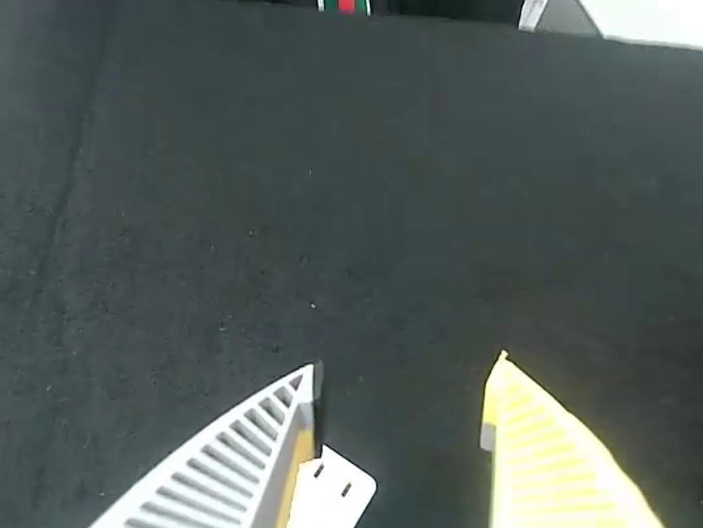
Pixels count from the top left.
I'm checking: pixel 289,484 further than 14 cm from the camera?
Nope.
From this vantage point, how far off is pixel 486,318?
30.1 cm.
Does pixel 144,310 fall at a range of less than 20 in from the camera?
Yep.
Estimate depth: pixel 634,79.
46.1 cm.
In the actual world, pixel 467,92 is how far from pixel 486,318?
18.5 cm.
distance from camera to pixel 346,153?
35.6 cm.
